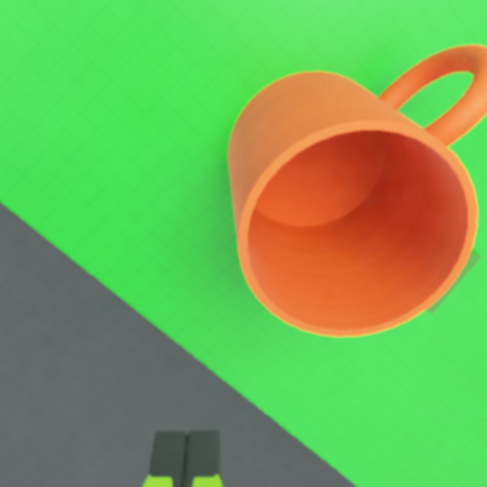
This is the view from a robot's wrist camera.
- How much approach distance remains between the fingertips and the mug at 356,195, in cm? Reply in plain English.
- The axial distance from the jaws to the mug at 356,195 is 17.7 cm.
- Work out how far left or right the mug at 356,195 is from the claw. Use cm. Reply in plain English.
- Laterally, the mug at 356,195 lies away from the gripper tips by 7.3 cm to the right.
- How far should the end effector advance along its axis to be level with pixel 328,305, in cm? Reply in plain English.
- Measured along the approach axis, the fingertips are short of pixel 328,305 by 10.0 cm.
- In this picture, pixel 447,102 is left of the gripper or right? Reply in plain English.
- With the gripper as reference, pixel 447,102 sits to the right.
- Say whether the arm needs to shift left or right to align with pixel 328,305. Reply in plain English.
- Measured against the claw, pixel 328,305 lies right.
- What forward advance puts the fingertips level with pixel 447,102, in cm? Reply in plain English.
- The approach depth from the fingertips to pixel 447,102 is about 18.3 cm.
